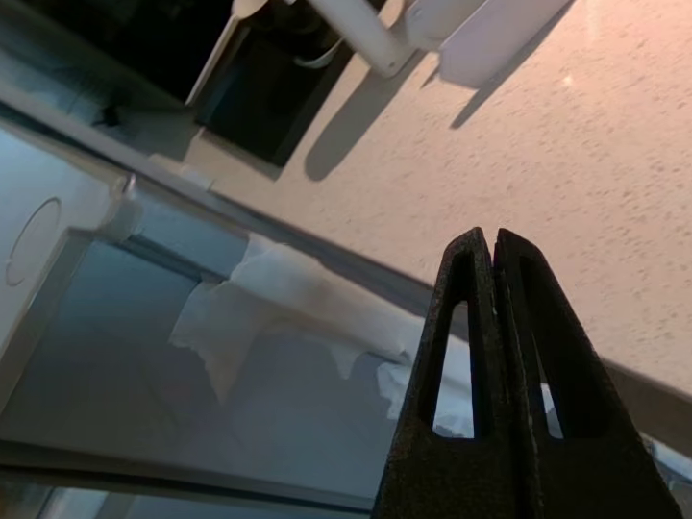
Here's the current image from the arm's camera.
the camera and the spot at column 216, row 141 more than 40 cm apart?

yep

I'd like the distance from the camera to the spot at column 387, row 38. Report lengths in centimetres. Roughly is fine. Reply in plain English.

From the viewpoint of this photo, the spot at column 387, row 38 is 63 cm away.

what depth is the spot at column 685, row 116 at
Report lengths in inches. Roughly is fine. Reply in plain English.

The camera sees the spot at column 685, row 116 at a depth of 16 in.

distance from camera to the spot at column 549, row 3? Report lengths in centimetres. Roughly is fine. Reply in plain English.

From the viewpoint of this photo, the spot at column 549, row 3 is 51 cm away.

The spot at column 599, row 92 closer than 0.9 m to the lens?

yep

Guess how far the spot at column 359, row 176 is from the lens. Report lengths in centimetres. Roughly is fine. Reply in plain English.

The spot at column 359, row 176 is at a depth of 62 cm.

